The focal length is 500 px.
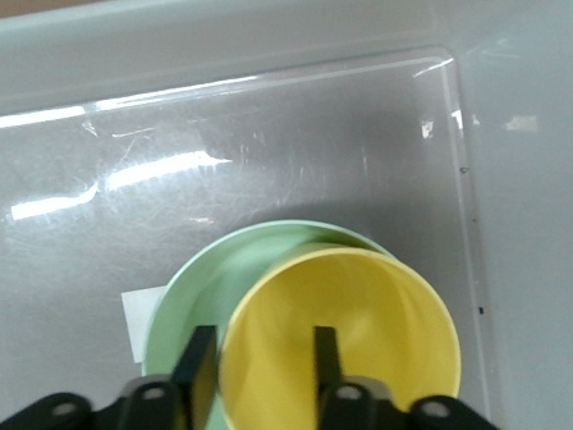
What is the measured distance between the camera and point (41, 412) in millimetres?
111

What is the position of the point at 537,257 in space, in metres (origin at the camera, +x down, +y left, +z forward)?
(0.017, -0.101, 0.199)

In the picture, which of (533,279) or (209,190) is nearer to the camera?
(533,279)

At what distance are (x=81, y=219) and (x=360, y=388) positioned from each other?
16.7cm

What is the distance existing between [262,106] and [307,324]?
0.334ft

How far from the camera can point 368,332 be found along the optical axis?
0.715 ft

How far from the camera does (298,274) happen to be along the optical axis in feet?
0.74

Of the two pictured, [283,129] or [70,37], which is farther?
[283,129]

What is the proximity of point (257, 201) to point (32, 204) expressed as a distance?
0.11 m

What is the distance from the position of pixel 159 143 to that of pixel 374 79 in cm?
10.5

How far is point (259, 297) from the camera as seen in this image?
0.22 meters

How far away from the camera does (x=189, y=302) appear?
0.734 feet

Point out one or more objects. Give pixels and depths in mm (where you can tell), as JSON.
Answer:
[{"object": "clear box", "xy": [559, 131]}, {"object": "mint-green bowl", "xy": [188, 309], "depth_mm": 224}, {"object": "white label", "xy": [140, 324]}, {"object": "yellow cup", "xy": [354, 348], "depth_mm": 220}]

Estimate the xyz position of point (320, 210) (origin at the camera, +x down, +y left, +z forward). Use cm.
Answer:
(-0.2, -1.6, 23.7)

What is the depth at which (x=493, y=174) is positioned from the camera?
0.741 feet

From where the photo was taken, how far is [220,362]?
0.530 feet

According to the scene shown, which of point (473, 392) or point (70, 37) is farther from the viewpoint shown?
point (473, 392)

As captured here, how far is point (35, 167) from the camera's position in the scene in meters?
0.23
